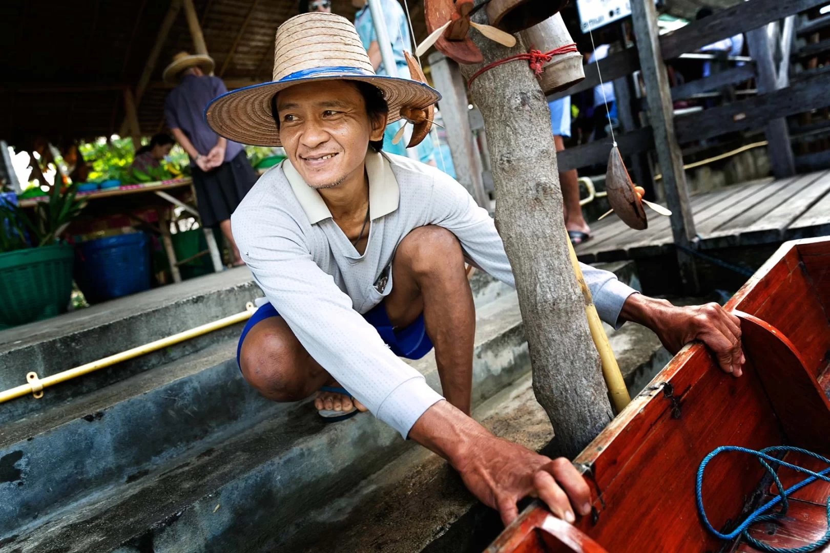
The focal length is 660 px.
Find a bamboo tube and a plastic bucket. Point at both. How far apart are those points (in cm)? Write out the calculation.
Bamboo tube: pixel (601, 342), depth ≈ 123.4 cm
Plastic bucket: pixel (113, 266), depth ≈ 323.3 cm
Offset across the image ≈ 183.1 cm
Depth offset = 323.3 - 123.4 = 199.9 cm
Total distance = √(offset across the image² + depth offset²) = √(183.1² + 199.9²) = 271.1 cm
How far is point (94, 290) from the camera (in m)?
3.258
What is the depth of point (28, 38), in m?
4.407
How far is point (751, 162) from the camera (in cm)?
437.5
